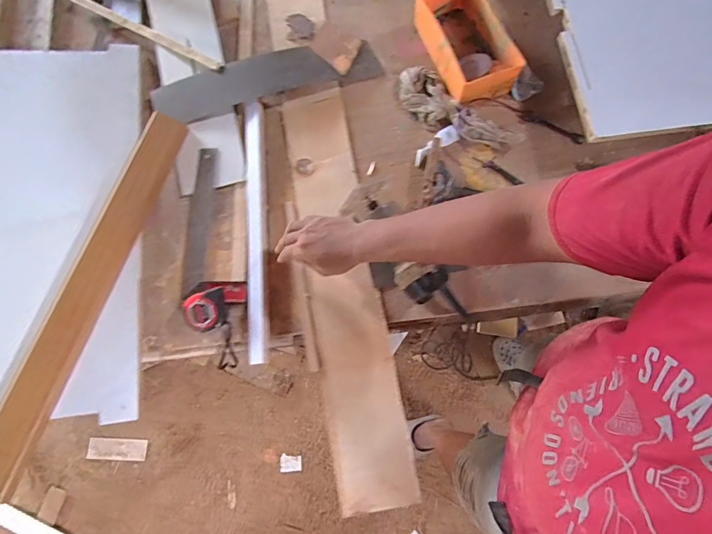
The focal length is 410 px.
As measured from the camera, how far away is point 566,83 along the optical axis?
790 millimetres

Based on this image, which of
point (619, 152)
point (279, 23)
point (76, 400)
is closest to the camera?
point (76, 400)

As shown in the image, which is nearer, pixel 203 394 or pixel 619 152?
pixel 619 152

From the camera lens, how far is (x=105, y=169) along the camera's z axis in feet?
2.62

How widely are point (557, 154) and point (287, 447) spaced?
47.71 inches

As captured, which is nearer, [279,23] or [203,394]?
[279,23]

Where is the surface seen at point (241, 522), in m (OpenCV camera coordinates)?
(-0.364, 0.818, 1.323)

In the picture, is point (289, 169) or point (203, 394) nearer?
point (289, 169)

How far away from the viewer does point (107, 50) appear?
2.743 feet

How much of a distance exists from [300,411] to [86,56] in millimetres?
1147

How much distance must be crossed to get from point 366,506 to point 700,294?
55.6cm

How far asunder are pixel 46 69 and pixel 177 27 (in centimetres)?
26.4

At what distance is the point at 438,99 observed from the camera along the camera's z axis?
79.5cm

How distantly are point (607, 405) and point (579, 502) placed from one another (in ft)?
0.28

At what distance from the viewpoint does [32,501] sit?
1.35 m

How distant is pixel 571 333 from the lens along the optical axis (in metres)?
0.66

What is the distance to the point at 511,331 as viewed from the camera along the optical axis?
50.23 inches

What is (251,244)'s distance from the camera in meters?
0.74

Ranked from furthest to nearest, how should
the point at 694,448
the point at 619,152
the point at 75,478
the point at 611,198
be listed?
the point at 75,478 > the point at 619,152 > the point at 611,198 > the point at 694,448

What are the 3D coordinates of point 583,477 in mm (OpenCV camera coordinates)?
(194, 179, 345)

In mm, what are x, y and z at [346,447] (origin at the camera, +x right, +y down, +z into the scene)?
(-14, 292, 663)

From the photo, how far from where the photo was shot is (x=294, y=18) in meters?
0.88

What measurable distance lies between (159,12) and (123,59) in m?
0.13
